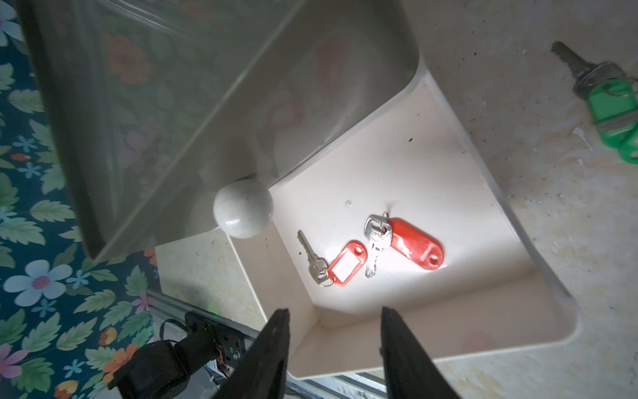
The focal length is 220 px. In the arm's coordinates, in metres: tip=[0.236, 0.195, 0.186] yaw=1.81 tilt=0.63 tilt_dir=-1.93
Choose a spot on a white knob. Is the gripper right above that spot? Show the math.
White knob: pixel (242, 204)
Spot straight below the gripper: (395, 248)
Gap right in the picture: about -0.042 m
Gap up in the picture: about 0.045 m
Picture right, in the arm's axes = (cos(yaw), sin(yaw)) = (cos(1.81), sin(1.81)) = (-0.237, 0.972)
Picture up, in the arm's axes = (-sin(yaw), cos(yaw)) = (-0.972, -0.237)
Move = gap right * picture right + gap up * picture up = -0.042 * (-0.237, 0.972) + 0.045 * (-0.972, -0.237) = (-0.034, -0.051) m
Target = tip + move = (0.236, 0.195) + (-0.034, -0.051) = (0.202, 0.144) m
Length of the move = sqrt((-0.034)^2 + (-0.051)^2) = 0.061 m
Lined up (within 0.02 m)? 0.061 >= 0.02, so no
